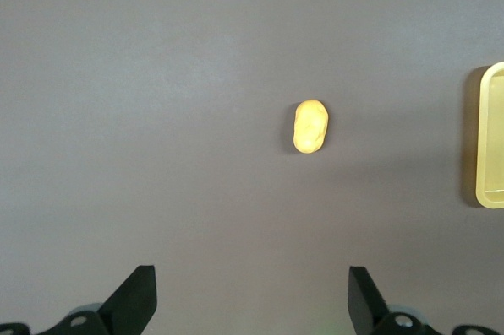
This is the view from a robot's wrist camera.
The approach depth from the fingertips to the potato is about 40 centimetres.
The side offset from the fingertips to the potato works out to 7 centimetres right.
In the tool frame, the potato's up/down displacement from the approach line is 9 centimetres up.
